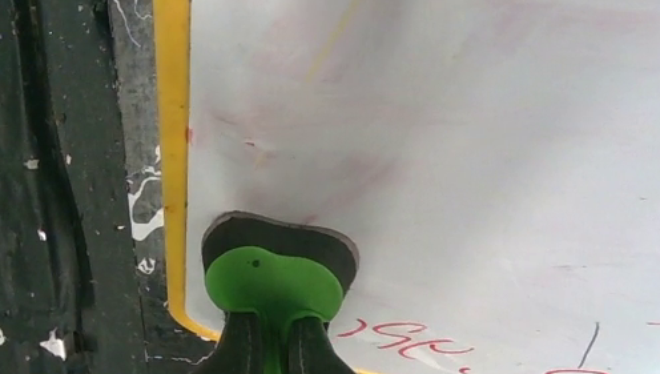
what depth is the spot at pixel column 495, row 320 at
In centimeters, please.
About 16.7 centimeters.
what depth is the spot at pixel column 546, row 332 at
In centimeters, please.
About 17.0 centimeters.
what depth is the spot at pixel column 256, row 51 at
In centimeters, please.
About 11.1 centimeters.
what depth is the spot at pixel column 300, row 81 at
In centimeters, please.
About 11.5 centimeters.
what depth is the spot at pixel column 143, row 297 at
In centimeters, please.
About 21.0 centimeters.
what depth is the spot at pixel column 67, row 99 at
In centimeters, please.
About 19.1 centimeters.
